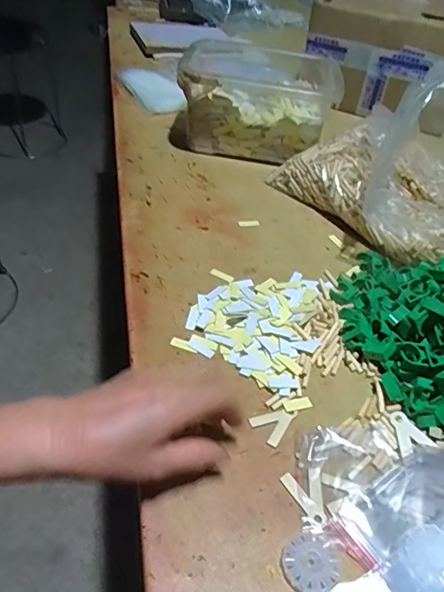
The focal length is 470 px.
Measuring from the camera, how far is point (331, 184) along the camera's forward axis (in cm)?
62.3

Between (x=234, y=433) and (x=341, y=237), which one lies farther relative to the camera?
(x=341, y=237)

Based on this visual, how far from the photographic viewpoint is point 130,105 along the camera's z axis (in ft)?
2.672

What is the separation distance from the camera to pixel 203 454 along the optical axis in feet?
1.101

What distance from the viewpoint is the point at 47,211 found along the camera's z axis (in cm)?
169.0

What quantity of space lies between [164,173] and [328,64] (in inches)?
13.01

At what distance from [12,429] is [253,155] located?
55.3 cm

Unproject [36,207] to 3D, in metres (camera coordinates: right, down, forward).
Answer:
(-0.663, -0.314, 1.682)

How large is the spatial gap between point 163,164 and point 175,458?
48.2cm

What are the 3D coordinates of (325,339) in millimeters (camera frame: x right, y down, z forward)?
(102, 43, 464)

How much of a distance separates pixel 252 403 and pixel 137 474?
138 millimetres

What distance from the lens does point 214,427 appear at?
39.2cm

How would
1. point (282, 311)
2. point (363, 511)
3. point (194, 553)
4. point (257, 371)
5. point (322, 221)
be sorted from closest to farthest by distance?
point (194, 553), point (363, 511), point (257, 371), point (282, 311), point (322, 221)

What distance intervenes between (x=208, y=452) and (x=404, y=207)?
42.1 centimetres

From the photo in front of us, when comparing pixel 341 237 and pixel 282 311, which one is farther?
pixel 341 237

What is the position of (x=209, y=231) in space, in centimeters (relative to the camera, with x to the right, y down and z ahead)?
(-1.6, -8.1, 59.4)

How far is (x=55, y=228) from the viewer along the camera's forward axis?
164.0cm

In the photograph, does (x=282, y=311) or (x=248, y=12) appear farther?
(x=248, y=12)

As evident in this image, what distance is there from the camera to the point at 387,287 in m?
0.519

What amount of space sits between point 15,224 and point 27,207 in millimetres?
146

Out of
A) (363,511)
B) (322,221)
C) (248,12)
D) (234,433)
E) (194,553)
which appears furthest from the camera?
(248,12)

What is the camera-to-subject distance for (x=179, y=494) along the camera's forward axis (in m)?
0.352

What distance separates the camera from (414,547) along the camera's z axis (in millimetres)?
337
